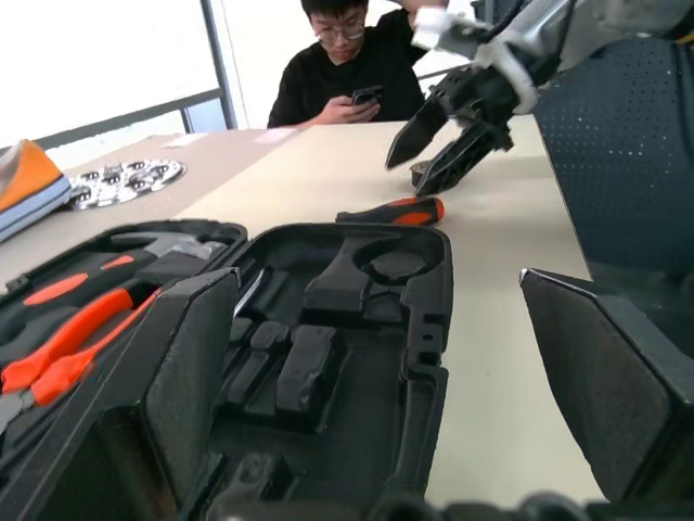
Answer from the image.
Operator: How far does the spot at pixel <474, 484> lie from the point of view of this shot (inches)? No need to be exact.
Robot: 6
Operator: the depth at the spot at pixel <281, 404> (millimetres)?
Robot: 175
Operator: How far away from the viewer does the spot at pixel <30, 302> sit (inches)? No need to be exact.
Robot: 10
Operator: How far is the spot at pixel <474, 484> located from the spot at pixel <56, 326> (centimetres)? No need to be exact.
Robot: 22
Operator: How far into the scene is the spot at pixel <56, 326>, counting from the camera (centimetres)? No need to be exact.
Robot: 23
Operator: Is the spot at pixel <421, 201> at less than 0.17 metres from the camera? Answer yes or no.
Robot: no
